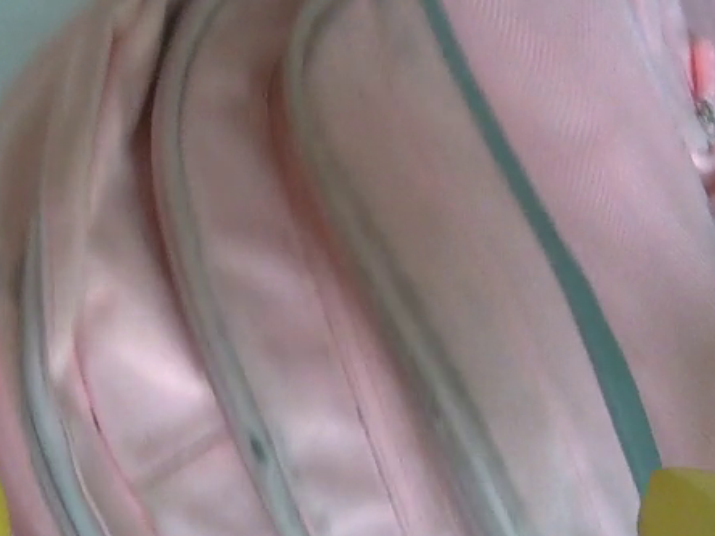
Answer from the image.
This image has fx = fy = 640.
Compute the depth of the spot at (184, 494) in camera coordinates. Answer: Depth: 155 millimeters.
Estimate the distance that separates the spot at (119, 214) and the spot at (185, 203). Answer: Close to 16 millimeters.
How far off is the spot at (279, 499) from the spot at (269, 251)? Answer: The distance is about 61 millimeters.
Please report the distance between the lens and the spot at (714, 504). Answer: 83 millimeters or so.
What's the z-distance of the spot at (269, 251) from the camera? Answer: The spot at (269, 251) sits about 157 millimeters away.
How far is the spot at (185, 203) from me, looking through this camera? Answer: 150 millimeters or so.
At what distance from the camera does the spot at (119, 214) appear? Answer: Depth: 150 millimeters.
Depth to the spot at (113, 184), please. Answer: Looks like 150 millimeters.
